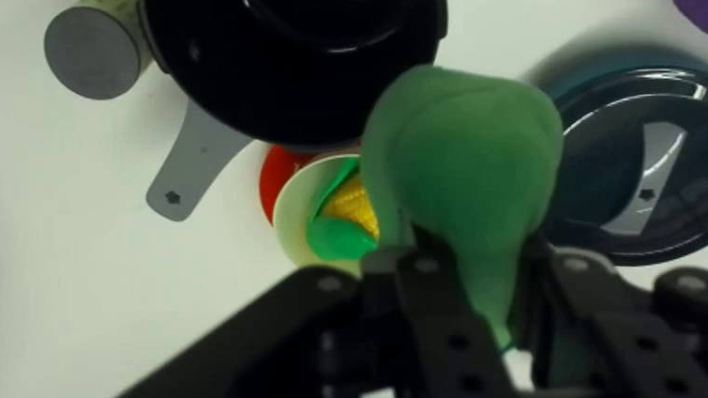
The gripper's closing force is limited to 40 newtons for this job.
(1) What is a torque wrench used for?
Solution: It is used to tighten a bolt or nut to a set amount of torque.
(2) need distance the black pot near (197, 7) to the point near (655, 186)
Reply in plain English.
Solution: My estimate is 223 mm.
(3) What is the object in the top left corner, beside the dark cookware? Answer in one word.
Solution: Can
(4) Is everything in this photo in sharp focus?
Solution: No, the green object close to the camera and the gripper are blurry.
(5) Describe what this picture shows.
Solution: A black gripper holds a blurry green object above a white surface with dark toy-like cookware, a can, and a pale cup with a yellow and green corn toy in it.
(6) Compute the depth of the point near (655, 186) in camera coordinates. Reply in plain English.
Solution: 324 mm.
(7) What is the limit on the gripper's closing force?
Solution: The closing force is limited to 40 newtons.
